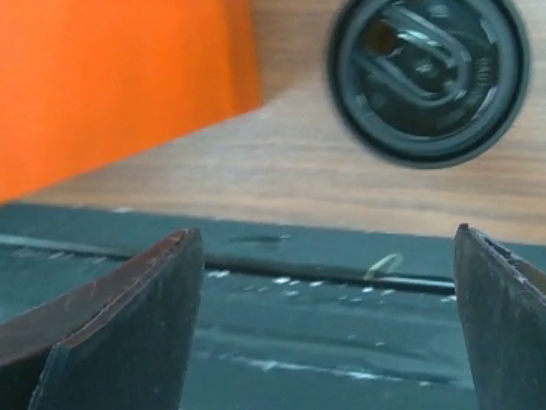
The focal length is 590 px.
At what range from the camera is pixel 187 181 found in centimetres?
40.1

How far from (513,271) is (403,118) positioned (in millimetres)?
143

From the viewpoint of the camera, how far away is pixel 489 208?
349 mm

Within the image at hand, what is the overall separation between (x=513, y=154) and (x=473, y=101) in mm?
121

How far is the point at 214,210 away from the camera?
40.1 centimetres

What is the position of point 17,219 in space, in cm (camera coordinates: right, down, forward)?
(-18.5, 1.0, 44.9)

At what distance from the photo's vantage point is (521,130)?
331 millimetres

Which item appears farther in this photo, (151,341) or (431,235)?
(431,235)

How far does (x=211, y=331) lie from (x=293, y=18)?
22.1cm

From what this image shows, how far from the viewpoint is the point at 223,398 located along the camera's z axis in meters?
0.432

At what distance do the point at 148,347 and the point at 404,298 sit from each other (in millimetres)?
290

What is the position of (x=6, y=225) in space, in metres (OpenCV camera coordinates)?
(-0.194, 0.014, 0.453)

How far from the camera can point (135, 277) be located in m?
0.113

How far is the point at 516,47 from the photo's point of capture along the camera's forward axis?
0.750ft

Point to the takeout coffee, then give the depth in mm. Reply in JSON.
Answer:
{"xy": [428, 83], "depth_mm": 237}

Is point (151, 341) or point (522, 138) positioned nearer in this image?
point (151, 341)

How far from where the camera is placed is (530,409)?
0.306 feet

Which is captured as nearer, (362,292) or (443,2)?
(443,2)
